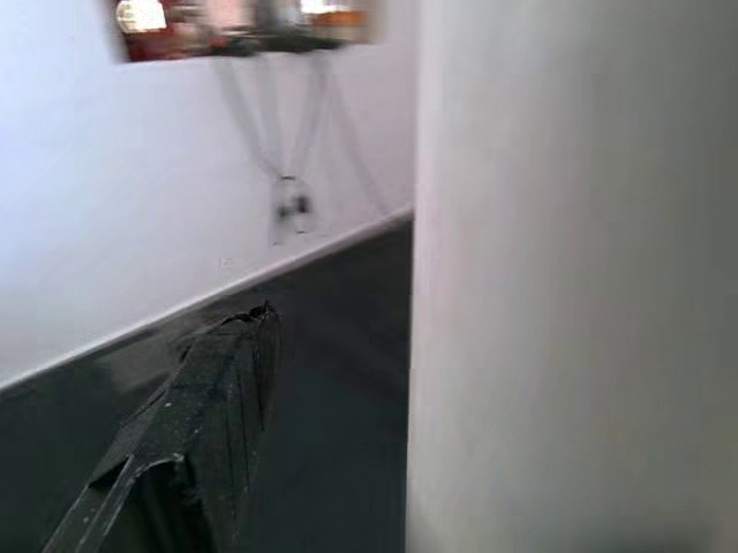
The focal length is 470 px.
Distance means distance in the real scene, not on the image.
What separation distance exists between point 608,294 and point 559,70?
0.086ft

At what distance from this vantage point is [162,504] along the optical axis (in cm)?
6.1

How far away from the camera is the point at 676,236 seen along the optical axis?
2.04 inches

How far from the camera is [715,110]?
0.037m

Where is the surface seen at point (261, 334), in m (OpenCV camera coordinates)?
(-0.021, 0.013, 0.092)

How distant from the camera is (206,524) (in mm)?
64

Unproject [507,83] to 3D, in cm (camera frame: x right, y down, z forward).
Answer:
(1.6, -2.2, 5.4)

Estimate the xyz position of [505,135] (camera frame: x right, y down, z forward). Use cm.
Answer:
(1.6, -1.6, 5.5)

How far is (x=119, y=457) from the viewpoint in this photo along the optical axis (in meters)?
0.063

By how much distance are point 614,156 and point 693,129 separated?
1.3 cm

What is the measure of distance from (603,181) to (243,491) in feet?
0.225

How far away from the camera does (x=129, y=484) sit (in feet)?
0.194

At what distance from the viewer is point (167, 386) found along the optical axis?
90mm

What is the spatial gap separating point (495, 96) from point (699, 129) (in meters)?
0.018

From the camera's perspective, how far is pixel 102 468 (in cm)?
6.3

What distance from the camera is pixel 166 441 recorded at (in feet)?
0.206
